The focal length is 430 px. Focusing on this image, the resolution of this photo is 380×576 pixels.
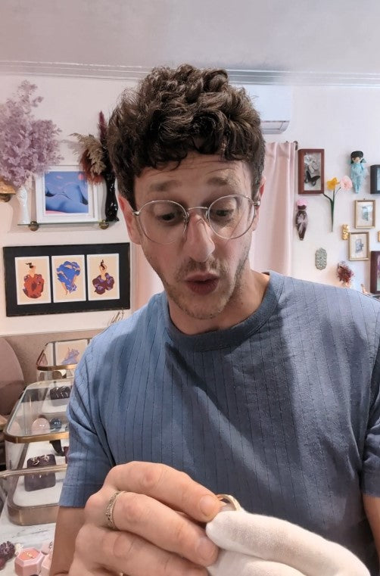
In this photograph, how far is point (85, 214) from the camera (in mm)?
3338

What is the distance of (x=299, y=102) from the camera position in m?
3.52

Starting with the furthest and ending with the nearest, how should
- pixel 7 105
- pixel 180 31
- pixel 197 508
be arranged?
pixel 7 105, pixel 180 31, pixel 197 508

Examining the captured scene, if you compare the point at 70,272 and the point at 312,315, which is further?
the point at 70,272

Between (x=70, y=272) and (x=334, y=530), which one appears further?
(x=70, y=272)

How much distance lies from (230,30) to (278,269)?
5.78 ft

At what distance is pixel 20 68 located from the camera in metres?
3.05

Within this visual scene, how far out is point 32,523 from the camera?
4.55 feet

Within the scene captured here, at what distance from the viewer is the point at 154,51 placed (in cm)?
279

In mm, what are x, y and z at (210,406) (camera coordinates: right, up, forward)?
(40, -225, 821)

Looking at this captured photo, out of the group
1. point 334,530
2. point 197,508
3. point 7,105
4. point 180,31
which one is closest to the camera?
point 197,508

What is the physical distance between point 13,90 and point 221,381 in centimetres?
313

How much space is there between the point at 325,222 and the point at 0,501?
123 inches

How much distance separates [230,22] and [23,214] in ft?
6.29

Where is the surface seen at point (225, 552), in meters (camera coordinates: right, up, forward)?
(0.04, -0.30, 0.49)

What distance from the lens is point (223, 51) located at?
9.18 ft

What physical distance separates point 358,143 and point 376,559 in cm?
345

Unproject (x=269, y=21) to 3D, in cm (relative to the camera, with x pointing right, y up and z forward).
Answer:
(44, 147, 238)

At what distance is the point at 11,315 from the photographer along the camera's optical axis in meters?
3.33

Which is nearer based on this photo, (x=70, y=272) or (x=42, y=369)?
(x=42, y=369)

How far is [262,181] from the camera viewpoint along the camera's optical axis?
969mm

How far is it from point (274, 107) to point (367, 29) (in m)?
0.92

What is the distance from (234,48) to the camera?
2.75m
